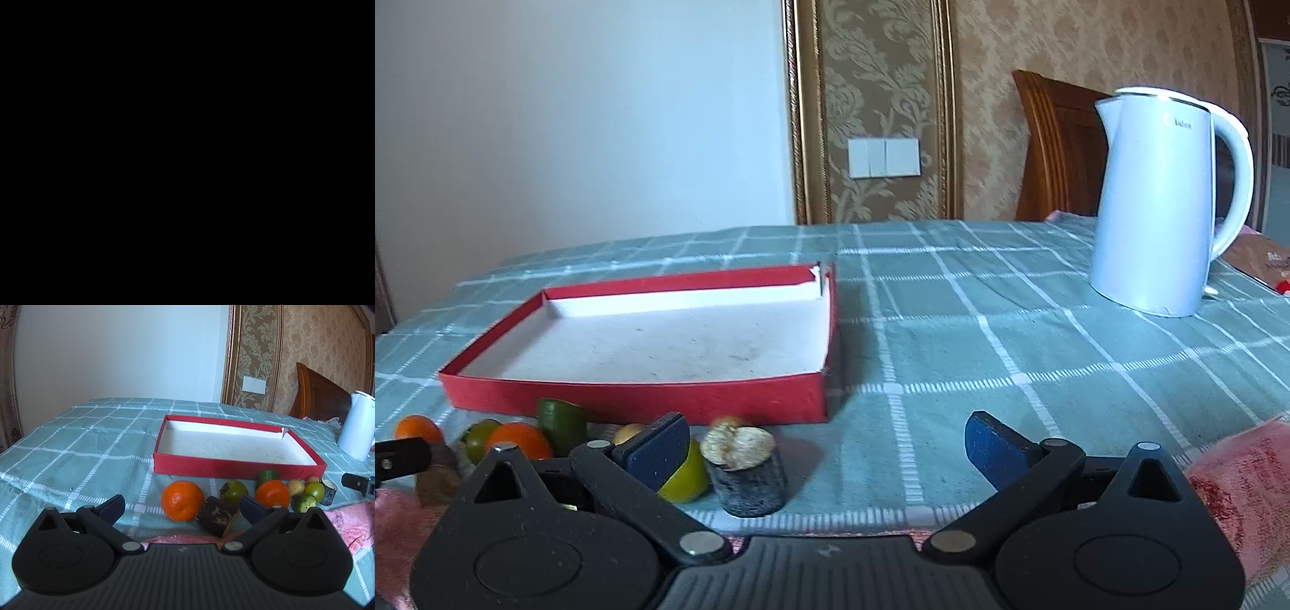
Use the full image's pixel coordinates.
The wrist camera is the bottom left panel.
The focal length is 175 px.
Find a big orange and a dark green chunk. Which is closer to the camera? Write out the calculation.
Big orange: at (182, 501), depth ≈ 16.0 cm
Dark green chunk: at (268, 475), depth ≈ 20.7 cm
Comparison: 16.0 < 20.7
Closer: big orange
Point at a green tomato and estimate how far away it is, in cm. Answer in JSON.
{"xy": [234, 492], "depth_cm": 18.6}
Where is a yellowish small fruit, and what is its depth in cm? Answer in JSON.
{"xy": [295, 487], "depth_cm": 20.7}
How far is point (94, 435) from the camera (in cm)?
34.5
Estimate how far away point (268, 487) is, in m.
0.17
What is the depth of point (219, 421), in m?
0.40
